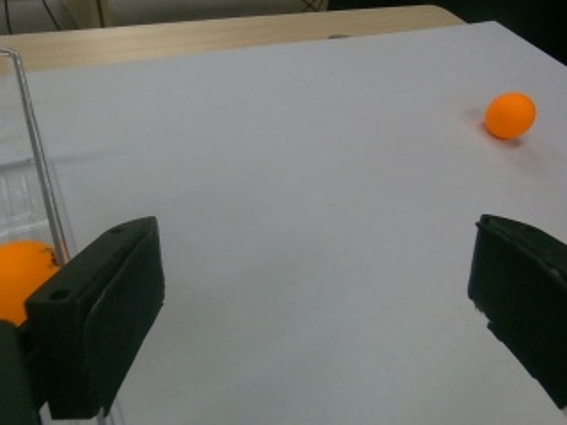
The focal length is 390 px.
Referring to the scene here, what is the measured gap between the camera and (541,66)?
481mm

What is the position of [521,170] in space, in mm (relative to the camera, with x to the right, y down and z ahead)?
(205, -36, 332)

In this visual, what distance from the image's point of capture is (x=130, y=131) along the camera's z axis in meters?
0.27

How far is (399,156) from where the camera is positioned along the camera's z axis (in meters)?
0.31

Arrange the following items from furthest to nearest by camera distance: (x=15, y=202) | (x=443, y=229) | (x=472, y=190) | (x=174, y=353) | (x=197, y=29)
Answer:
1. (x=197, y=29)
2. (x=472, y=190)
3. (x=443, y=229)
4. (x=15, y=202)
5. (x=174, y=353)

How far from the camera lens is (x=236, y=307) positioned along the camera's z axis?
0.669 feet

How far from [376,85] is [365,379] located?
0.928 ft

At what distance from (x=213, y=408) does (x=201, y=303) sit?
5.2 centimetres

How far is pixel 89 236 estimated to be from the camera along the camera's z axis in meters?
0.21

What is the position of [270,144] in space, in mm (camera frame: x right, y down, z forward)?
(-10, -52, 293)

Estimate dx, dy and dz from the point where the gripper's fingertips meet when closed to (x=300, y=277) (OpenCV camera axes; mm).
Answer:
(2, 30, 110)

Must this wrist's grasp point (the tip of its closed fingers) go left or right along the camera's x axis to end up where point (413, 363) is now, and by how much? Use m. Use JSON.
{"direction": "right", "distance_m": 0.060}

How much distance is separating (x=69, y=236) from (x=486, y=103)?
1.297 ft

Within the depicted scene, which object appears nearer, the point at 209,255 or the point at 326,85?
the point at 209,255

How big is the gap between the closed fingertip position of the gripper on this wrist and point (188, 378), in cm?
10.7

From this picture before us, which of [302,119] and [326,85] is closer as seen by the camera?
[302,119]

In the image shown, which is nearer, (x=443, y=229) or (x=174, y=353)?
(x=174, y=353)

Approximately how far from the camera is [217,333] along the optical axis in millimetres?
193

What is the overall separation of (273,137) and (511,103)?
0.21 metres

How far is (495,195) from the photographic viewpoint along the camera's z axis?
0.994 ft

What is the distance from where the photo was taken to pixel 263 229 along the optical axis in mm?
241

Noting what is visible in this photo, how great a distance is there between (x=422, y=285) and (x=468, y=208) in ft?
0.29

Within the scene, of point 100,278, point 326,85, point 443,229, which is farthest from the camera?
point 326,85

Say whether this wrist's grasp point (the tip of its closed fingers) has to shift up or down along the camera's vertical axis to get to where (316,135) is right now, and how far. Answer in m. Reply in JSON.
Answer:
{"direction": "up", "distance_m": 0.070}

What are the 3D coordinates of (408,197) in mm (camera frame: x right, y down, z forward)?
(92, -11, 284)

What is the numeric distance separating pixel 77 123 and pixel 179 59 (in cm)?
11.8

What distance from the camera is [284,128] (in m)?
0.31
